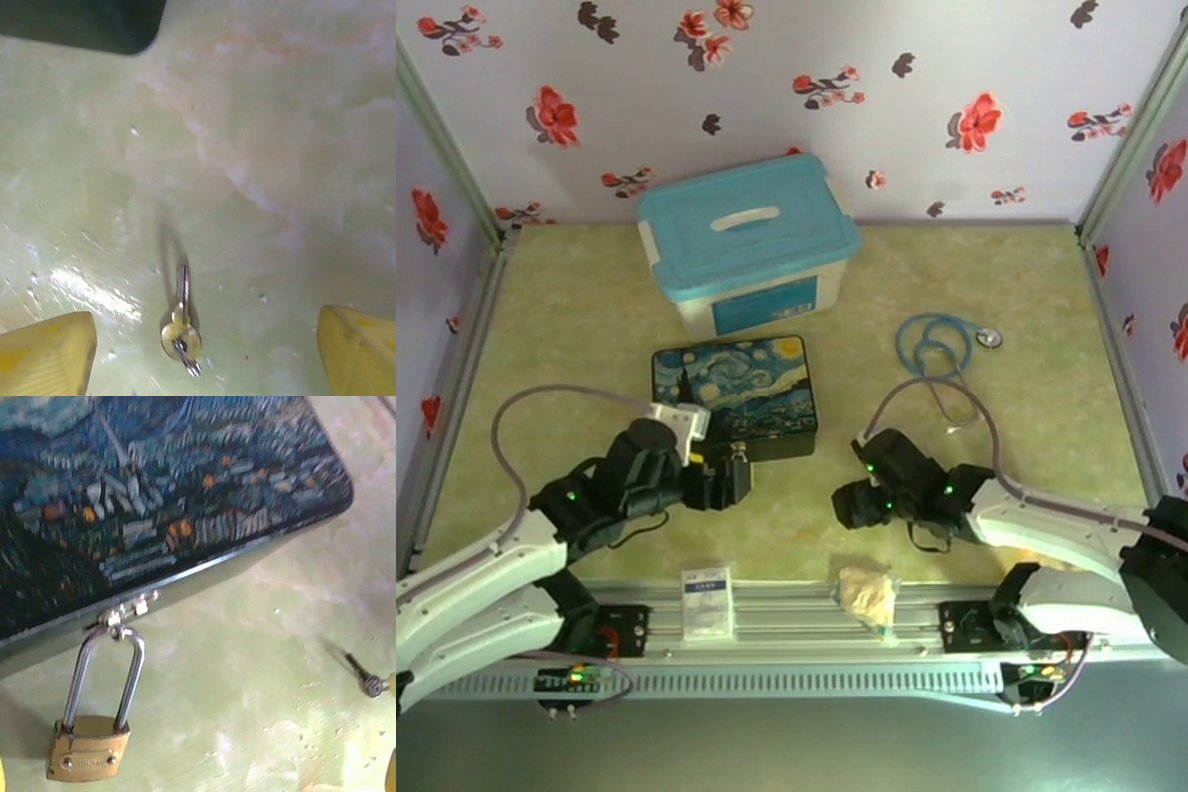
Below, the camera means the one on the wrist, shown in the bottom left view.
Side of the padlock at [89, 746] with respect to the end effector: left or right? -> Left, no doubt.
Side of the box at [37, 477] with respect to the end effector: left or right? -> Left, no doubt.
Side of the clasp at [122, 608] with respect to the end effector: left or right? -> Left, no doubt.
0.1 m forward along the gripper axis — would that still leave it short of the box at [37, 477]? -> no
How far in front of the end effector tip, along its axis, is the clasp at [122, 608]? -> 1.8 in from the fingertips.
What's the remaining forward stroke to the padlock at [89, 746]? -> Around 2.0 in to go.
